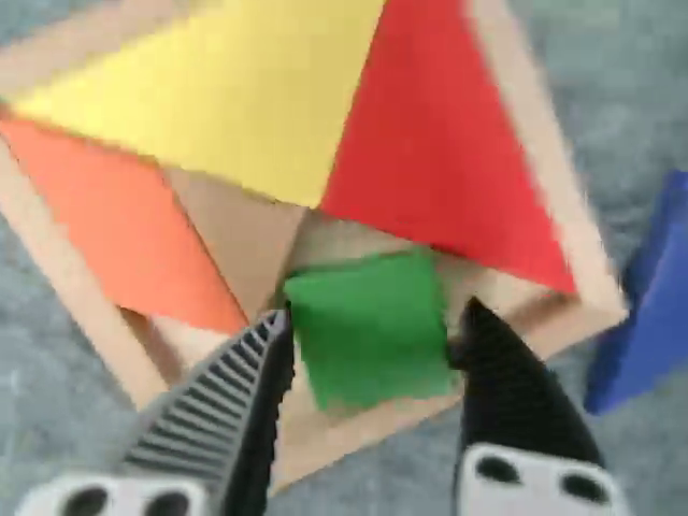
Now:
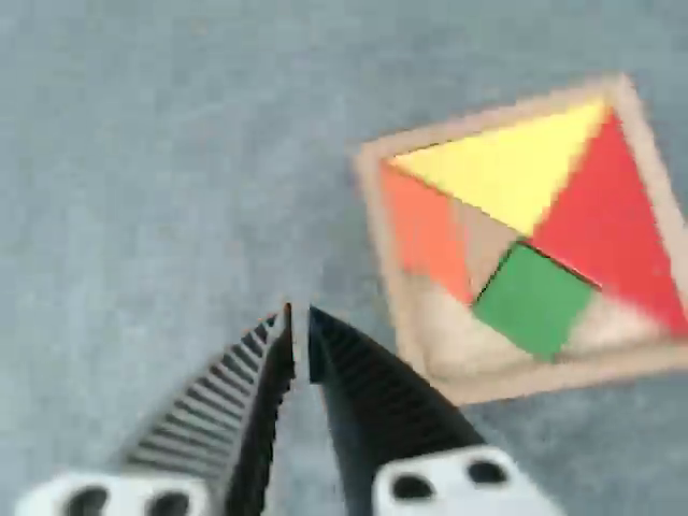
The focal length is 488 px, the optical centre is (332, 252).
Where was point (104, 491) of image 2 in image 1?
on the gripper
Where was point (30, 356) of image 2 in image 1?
out of view
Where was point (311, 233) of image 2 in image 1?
out of view
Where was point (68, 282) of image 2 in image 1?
out of view
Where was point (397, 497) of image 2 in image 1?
on the gripper
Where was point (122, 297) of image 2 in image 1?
out of view
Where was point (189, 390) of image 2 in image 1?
on the gripper
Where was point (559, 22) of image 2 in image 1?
out of view
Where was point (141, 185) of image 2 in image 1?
out of view
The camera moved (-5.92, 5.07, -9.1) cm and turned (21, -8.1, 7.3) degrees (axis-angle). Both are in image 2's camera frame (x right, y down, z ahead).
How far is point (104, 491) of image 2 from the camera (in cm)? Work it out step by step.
In image 1: it moves with the camera, so can't triangulate
Depth by eye: about 7.0 cm
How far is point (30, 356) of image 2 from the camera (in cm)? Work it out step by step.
In image 1: out of view, so can't triangulate
Depth by eye: about 22.2 cm
